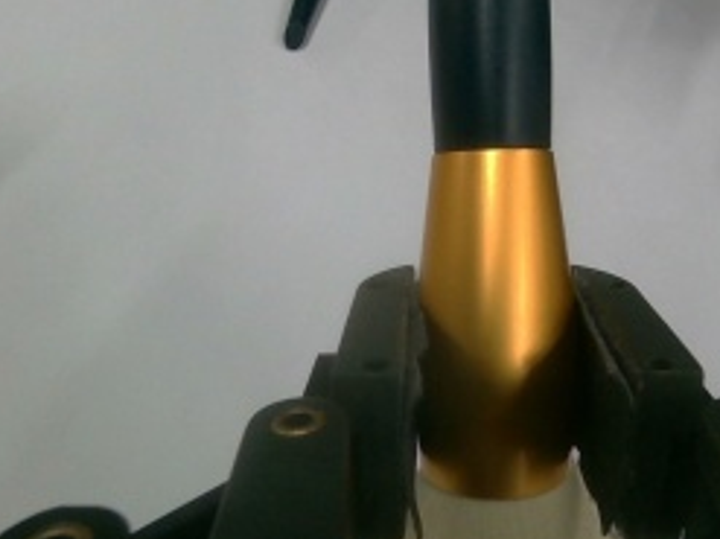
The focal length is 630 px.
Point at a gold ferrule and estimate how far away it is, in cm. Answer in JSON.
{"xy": [494, 284], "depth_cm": 7.4}
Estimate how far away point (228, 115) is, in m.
0.254
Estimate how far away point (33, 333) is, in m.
0.191
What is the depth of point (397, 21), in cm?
30.9
